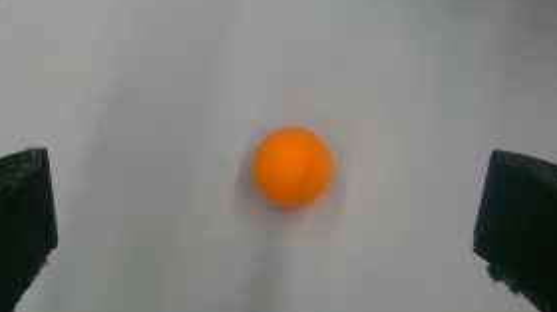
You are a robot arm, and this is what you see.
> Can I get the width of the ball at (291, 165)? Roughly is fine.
4cm.
